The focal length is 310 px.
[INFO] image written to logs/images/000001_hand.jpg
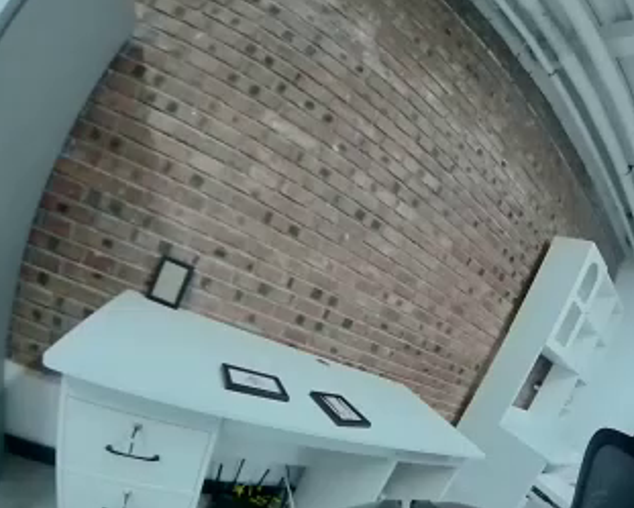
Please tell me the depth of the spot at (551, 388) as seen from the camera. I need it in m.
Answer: 1.58
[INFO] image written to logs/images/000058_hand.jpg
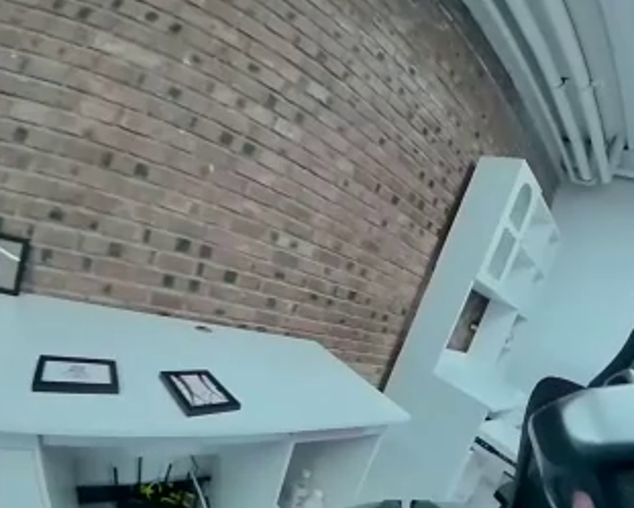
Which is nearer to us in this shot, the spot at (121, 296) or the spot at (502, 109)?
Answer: spot at (121, 296)
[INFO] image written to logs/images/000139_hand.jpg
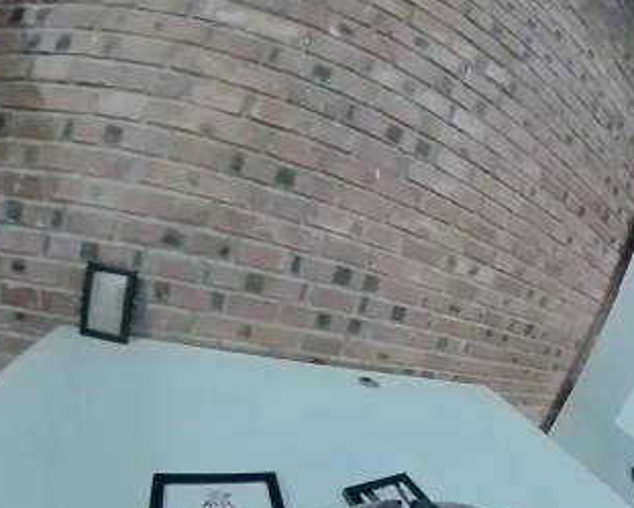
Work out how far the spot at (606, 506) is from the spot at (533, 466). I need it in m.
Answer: 0.19
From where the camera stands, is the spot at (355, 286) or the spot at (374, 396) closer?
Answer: spot at (374, 396)
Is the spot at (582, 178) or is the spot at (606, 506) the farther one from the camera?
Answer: spot at (582, 178)
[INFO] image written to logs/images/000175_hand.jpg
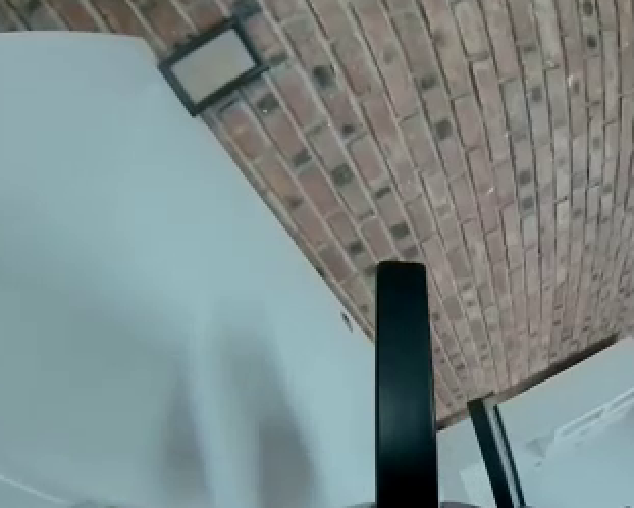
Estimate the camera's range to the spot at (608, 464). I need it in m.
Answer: 1.24
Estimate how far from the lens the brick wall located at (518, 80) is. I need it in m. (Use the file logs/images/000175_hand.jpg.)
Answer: 0.58
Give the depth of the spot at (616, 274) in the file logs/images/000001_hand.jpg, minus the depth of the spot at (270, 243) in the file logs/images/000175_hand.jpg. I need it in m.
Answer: 1.36
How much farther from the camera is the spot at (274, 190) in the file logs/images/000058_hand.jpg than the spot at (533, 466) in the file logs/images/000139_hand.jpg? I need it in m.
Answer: 0.71
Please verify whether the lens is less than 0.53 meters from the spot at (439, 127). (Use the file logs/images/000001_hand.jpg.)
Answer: no
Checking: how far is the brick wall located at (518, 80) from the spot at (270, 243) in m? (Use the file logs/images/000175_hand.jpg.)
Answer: 0.63
